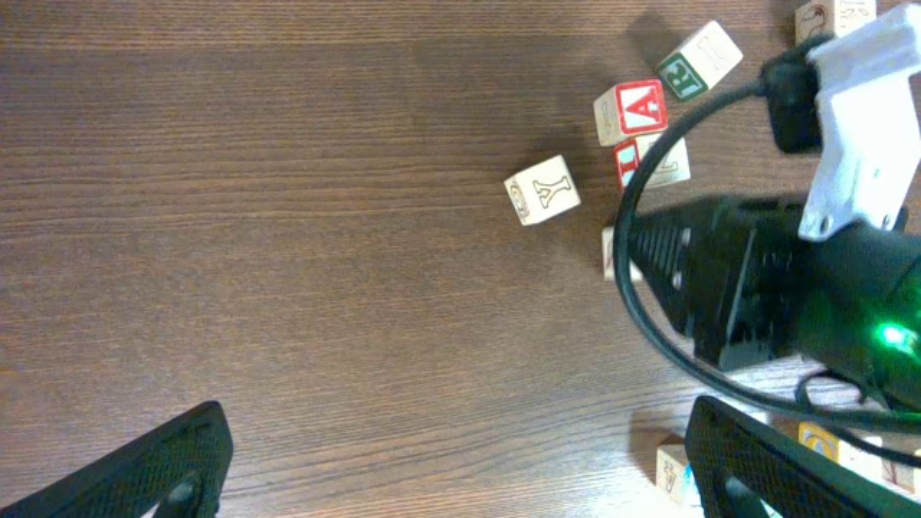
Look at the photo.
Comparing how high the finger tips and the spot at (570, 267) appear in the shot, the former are lower.
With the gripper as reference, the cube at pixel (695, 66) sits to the right.
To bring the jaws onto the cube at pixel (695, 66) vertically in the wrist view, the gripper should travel 2.1in up.
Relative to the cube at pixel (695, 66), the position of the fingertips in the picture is lower.
